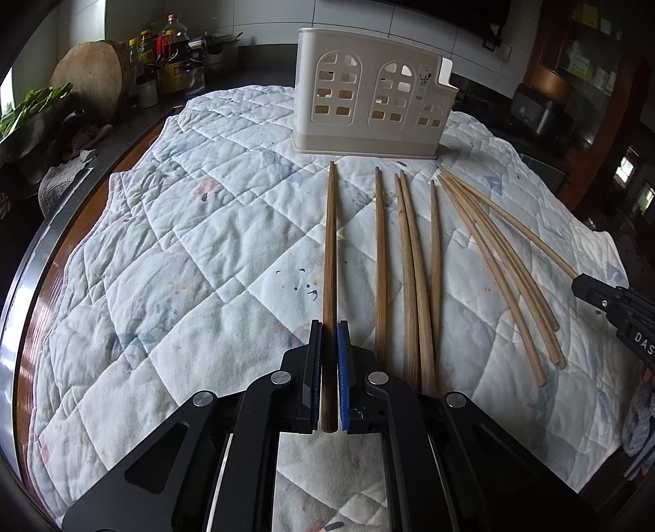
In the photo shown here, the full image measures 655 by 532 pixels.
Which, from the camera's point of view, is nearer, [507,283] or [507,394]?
[507,394]

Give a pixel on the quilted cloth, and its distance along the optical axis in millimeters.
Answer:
[185,253], 163 millimeters

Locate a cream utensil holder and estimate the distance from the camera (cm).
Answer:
[367,111], 23.1 cm

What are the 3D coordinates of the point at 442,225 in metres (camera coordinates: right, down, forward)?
(0.102, -0.035, 0.212)

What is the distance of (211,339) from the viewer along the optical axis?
0.417ft

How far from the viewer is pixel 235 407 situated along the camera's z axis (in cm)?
6.6

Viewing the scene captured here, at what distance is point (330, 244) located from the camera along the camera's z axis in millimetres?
170

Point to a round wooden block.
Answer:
(89, 77)

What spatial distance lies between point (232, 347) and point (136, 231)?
0.474 ft

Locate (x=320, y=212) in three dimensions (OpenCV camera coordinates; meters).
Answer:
(-0.008, -0.042, 0.201)

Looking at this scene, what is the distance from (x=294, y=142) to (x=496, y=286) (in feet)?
0.836

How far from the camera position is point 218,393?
0.109 m

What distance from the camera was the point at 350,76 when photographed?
0.645 ft

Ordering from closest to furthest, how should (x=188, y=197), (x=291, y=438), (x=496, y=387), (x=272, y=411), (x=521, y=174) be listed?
(x=272, y=411)
(x=291, y=438)
(x=496, y=387)
(x=188, y=197)
(x=521, y=174)

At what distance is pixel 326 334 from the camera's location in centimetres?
12.6

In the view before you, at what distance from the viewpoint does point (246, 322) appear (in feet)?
0.449

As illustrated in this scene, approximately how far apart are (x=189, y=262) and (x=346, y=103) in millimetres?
210

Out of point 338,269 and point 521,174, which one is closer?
point 338,269

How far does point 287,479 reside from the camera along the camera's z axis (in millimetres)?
86

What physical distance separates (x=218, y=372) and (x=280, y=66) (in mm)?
1113
